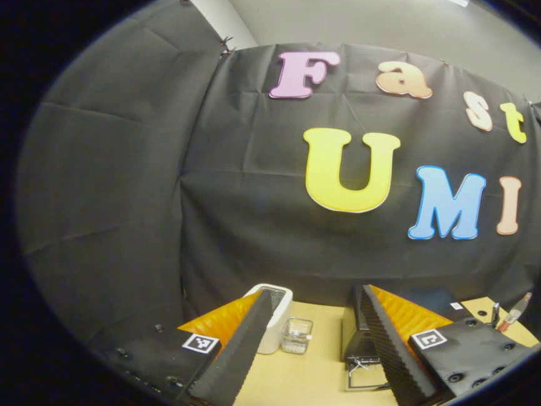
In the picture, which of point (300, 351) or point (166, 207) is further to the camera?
point (166, 207)

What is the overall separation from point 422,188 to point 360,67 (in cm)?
65.2

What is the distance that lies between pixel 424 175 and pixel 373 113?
339 millimetres

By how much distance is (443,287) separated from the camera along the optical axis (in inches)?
16.19

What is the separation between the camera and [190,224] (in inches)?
32.81

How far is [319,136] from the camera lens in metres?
0.684

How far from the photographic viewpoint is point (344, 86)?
0.653 metres

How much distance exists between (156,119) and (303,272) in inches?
34.24

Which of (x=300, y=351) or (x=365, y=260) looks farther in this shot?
(x=365, y=260)

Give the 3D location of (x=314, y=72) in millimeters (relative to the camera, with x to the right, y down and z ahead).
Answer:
(158, -654, 691)

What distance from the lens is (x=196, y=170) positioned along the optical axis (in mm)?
816

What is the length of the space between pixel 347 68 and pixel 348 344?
44.61 inches

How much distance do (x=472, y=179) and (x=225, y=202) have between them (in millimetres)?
1021

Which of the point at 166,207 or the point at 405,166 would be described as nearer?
the point at 405,166

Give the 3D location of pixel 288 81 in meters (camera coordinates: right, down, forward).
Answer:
(0.051, -0.599, 0.725)

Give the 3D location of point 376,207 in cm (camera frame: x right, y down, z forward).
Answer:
(36.7, 1.7, 62.6)

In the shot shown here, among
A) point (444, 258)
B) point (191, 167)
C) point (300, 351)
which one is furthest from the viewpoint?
point (191, 167)

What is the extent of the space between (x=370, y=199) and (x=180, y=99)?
89.3 cm

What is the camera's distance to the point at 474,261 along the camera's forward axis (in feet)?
1.537

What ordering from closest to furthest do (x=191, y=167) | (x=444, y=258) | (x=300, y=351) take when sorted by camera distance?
(x=300, y=351) → (x=444, y=258) → (x=191, y=167)

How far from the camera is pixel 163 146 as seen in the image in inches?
26.58

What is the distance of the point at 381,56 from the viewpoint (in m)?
0.585

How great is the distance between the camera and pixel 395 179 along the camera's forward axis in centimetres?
60.4
